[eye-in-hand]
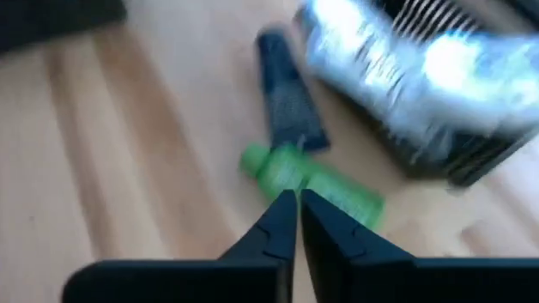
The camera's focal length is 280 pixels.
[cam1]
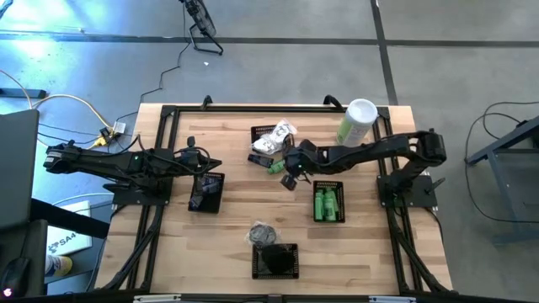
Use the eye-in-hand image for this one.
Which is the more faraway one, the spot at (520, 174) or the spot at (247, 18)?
The spot at (247, 18).
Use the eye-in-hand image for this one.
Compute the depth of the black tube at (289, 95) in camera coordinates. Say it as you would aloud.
Two hundred seven millimetres.
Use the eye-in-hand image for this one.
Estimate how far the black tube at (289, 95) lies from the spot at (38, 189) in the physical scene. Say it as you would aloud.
One hundred ninety-four millimetres.
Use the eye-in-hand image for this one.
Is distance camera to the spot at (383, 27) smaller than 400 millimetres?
Yes.
